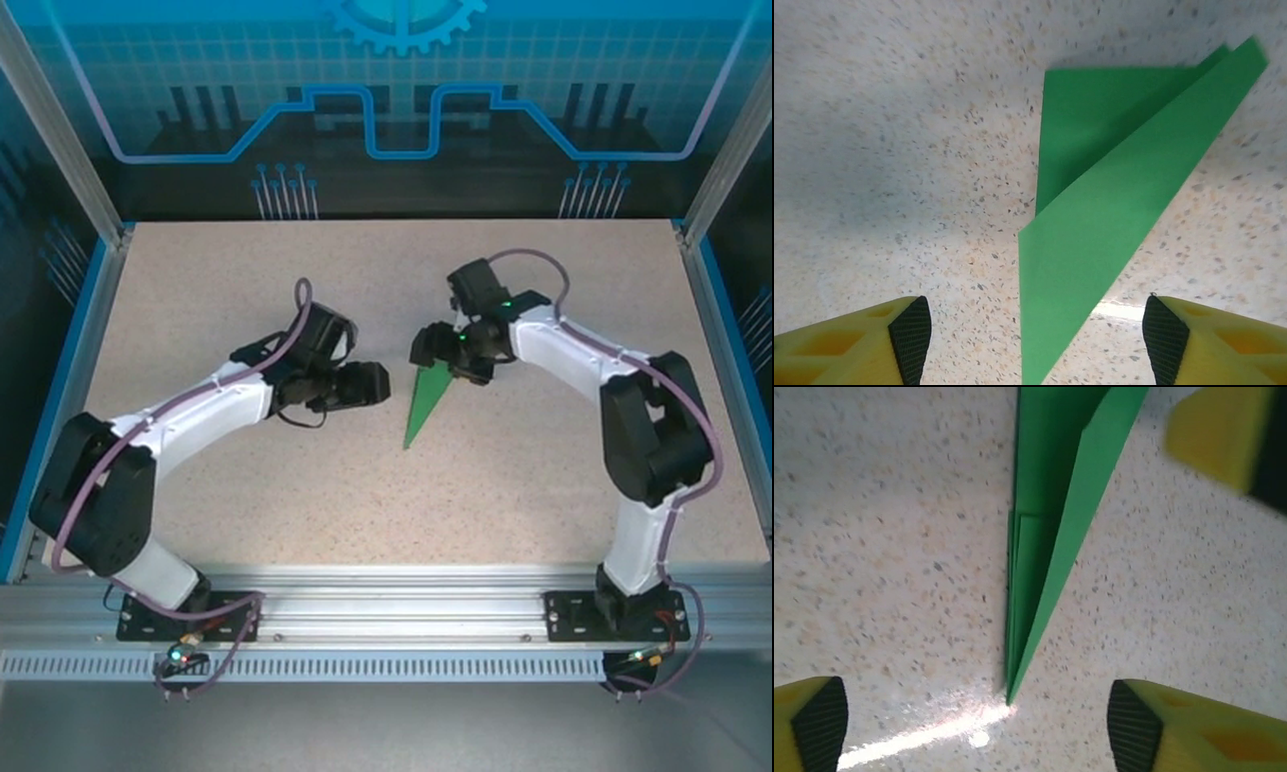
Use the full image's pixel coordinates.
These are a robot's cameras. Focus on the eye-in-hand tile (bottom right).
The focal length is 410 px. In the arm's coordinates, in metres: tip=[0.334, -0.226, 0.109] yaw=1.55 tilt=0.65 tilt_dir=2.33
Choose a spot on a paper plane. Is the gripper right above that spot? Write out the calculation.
Paper plane: at (1054, 495)
Spot straight below the gripper: (870, 620)
Offset right in the image ≈ 0.095 m
Offset up in the image ≈ 0.058 m
Image right, in the arm's axes = (cos(yaw), sin(yaw)) = (cos(1.55), sin(1.55)) = (0.021, 1.000)
Image up, in the arm's axes = (-sin(yaw), cos(yaw)) = (-1.000, 0.021)
Move = offset right · image right + offset up · image up = 0.095 · (0.021, 1.000) + 0.058 · (-1.000, 0.021) = (-0.056, 0.096) m
Goal = tip + move = (0.334, -0.226) + (-0.056, 0.096) = (0.278, -0.130) m
Distance to move = √((-0.056)² + 0.096²) = 0.111 m
Lined up (within 0.02 m)? 0.111 ≥ 0.02, so no
